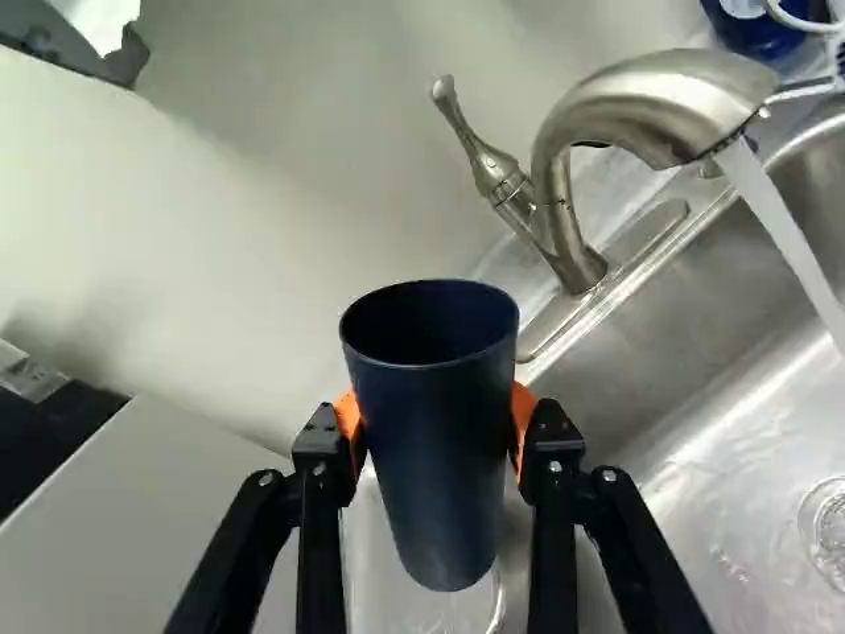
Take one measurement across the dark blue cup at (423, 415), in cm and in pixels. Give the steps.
Physical size ≈ 15.1 cm
Edge pixels: (414, 577), (431, 280)
Size in the image = √((431 - 414)² + (577 - 280)²) = 297 px
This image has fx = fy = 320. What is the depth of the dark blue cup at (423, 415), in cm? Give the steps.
Distance from the camera = focal length · physical size / size in the image = 320 · 15.1 / 297 = 16.3 cm
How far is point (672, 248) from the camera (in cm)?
33.0
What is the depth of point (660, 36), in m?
0.376
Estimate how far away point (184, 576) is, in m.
0.295
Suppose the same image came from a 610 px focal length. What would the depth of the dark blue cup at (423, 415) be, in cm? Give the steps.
Distance from the camera = focal length · physical size / size in the image = 610 · 15.1 / 297 = 31.0 cm
